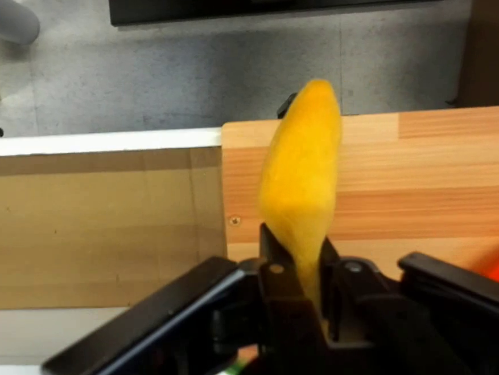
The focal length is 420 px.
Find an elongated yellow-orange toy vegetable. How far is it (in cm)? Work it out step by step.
Pixel: (297, 200)
Opposite edges: (261, 185), (335, 195)
Size in the image = √((335 − 261)² + (195 − 185)²) = 75 px
Actual size ≈ 2.8 cm
Depth = focal length × actual size ÷ size in the image = 420 × 2.8 ÷ 75 = 15.7 cm
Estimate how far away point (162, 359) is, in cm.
9.3
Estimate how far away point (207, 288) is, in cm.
11.6
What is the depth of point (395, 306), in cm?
10.3
